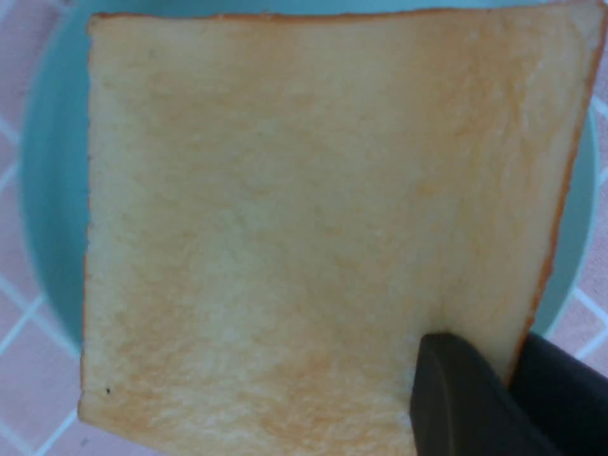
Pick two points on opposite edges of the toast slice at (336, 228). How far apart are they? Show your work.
True size ≈ 10.4 cm
Edges: (88, 228), (557, 228)
Size in the image = 557 - 88 = 469 px
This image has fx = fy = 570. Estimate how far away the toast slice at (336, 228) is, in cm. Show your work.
Distance = focal length × true size / size in the image = 570 × 10.4 / 469 = 12.6 cm
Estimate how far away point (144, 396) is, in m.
0.142
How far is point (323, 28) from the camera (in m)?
0.123
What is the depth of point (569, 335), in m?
0.212
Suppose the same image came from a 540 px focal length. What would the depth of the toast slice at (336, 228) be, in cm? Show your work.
Distance = focal length × true size / size in the image = 540 × 10.4 / 469 = 12.0 cm
